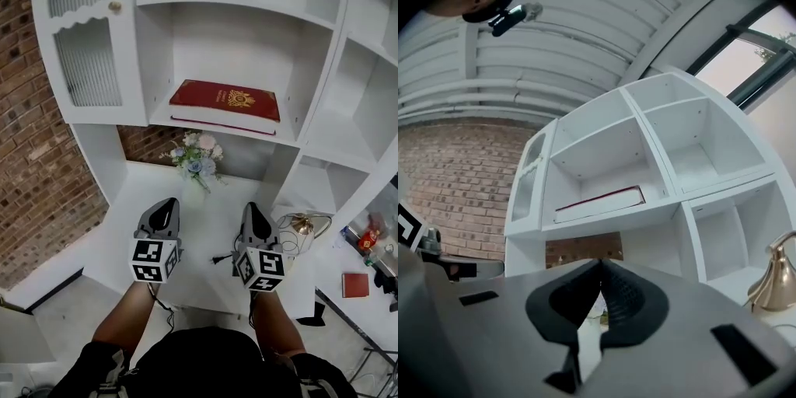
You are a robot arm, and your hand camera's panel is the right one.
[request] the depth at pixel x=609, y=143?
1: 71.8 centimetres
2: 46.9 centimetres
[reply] 2: 46.9 centimetres
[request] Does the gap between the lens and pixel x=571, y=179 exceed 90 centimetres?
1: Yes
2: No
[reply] 2: No
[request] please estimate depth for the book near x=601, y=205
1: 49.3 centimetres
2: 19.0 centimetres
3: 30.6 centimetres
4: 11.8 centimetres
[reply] 3: 30.6 centimetres
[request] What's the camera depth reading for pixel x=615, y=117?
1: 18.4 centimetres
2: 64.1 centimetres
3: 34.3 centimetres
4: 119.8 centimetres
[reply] 2: 64.1 centimetres
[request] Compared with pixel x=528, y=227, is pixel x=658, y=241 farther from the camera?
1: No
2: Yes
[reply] 2: Yes
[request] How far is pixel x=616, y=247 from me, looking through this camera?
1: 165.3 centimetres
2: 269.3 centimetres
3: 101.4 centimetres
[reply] 3: 101.4 centimetres
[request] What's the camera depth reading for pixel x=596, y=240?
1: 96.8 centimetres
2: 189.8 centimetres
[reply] 1: 96.8 centimetres
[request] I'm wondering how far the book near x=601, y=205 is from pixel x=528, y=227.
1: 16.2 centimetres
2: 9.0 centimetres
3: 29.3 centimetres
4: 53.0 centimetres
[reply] 3: 29.3 centimetres
